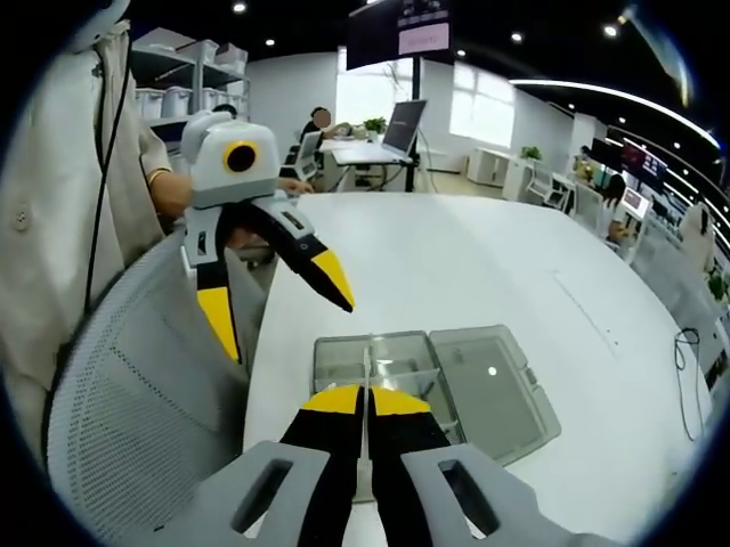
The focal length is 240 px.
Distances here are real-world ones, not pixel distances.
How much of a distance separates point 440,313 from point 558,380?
0.204 m

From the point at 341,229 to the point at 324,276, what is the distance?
38.1cm

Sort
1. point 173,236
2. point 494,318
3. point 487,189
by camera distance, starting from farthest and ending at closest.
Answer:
point 487,189 > point 494,318 > point 173,236

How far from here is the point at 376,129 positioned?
2814 millimetres

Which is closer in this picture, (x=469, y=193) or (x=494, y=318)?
(x=494, y=318)

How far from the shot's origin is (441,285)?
15.20 inches

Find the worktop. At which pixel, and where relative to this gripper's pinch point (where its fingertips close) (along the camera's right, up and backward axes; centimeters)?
[479, 262], offset (22.4, 9.4, -32.0)

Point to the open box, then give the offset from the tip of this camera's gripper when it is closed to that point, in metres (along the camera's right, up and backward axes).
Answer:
(456, 393), offset (0.084, -0.050, -0.077)

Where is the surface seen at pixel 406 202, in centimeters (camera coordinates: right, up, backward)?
(12.4, 23.5, -70.8)

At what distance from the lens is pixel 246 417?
0.649 ft

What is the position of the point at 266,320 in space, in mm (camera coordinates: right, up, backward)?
(-138, -58, -310)

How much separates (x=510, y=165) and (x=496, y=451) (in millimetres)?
4161

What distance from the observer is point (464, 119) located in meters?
3.811

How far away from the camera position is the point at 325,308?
0.336 metres

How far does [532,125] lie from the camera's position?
12.079ft

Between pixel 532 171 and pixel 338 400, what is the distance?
3982 mm

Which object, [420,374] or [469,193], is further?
[469,193]

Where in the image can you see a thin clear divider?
[365, 367]

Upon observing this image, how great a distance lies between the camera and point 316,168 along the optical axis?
2.701 metres

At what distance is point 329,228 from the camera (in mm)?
544
